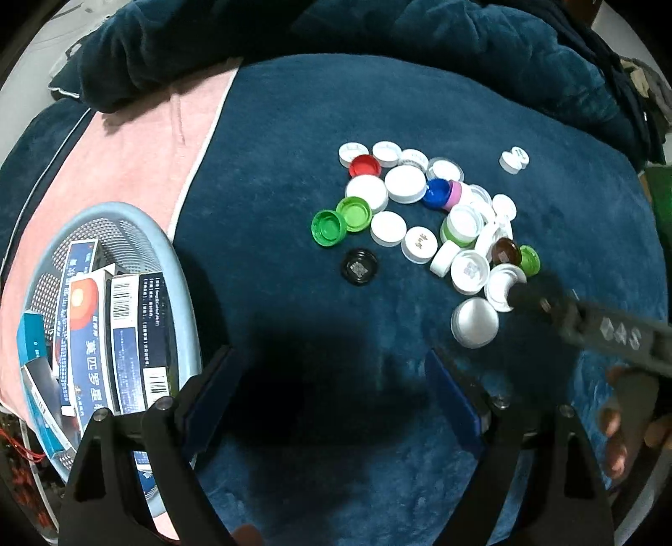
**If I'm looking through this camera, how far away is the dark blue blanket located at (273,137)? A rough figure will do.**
Roughly 0.26m from the viewpoint.

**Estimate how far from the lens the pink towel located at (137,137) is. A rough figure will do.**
It's 0.28m away.

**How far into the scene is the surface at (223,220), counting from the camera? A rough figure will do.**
Around 0.22m.

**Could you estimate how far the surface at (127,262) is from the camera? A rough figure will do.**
Somewhere near 0.19m.

